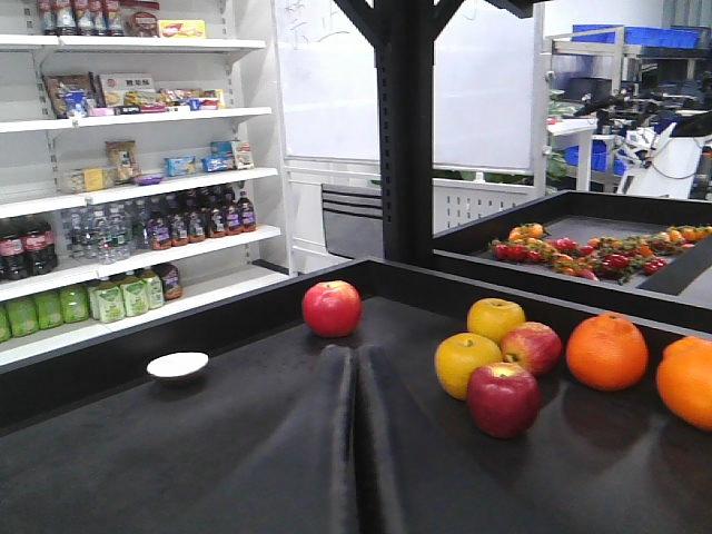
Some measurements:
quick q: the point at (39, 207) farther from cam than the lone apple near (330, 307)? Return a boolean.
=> True
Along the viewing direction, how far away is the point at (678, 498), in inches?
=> 20.0 inches
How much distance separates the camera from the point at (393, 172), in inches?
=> 40.1 inches
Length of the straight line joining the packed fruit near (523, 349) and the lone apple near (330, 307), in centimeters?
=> 29.0 centimeters
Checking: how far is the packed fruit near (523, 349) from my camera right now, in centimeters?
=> 71.7 centimeters
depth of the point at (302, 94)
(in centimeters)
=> 223.2 centimeters
